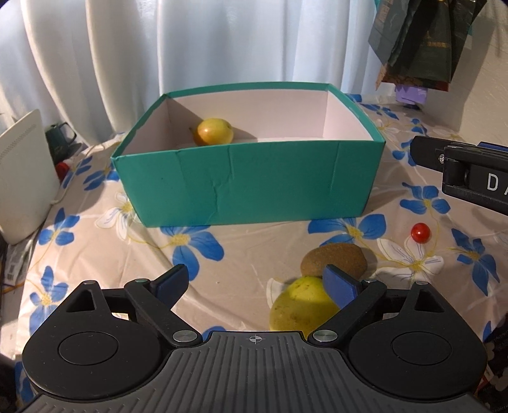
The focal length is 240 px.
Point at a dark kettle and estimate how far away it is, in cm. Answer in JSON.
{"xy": [60, 140], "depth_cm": 42.5}
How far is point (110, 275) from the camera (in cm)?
23.6
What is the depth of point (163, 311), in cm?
7.2
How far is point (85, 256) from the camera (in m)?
0.253
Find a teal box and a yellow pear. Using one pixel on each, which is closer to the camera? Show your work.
Teal box: pixel (254, 184), depth ≈ 23.9 cm
Yellow pear: pixel (215, 131), depth ≈ 35.4 cm
Comparison: 23.9 < 35.4
Closer to the camera: teal box
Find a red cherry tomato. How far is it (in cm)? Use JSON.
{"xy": [420, 233], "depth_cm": 24.2}
